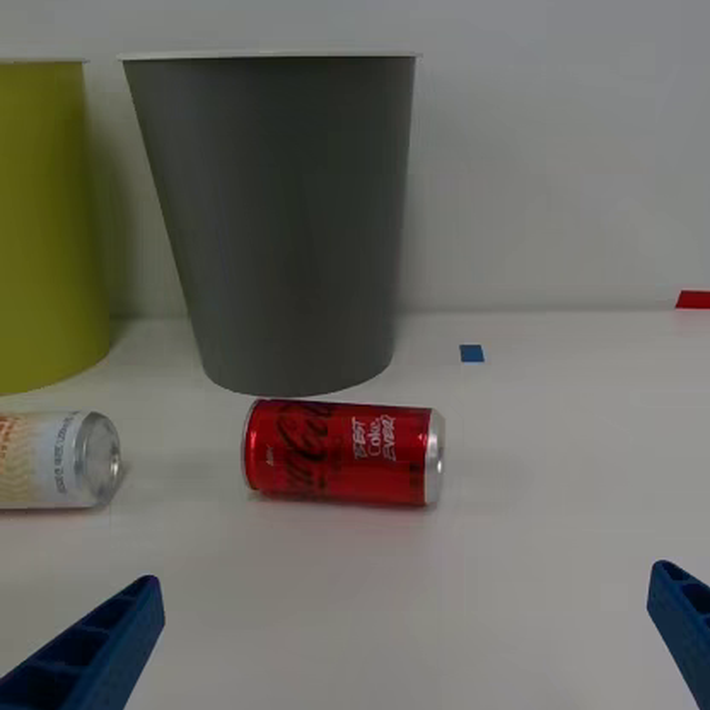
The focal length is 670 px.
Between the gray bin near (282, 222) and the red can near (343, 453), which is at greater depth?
The gray bin.
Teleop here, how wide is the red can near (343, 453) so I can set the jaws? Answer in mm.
55 millimeters.
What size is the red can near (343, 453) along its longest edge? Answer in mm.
106 millimeters.
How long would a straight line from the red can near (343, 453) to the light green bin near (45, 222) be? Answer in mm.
301 millimeters.
